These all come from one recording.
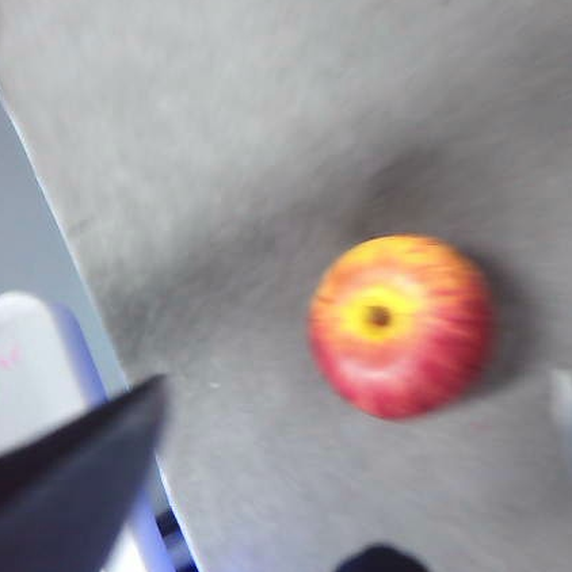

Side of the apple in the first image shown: right.
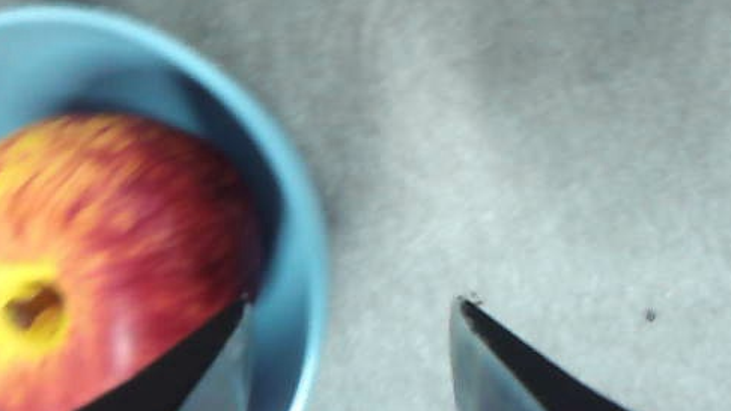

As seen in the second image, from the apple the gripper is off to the right.
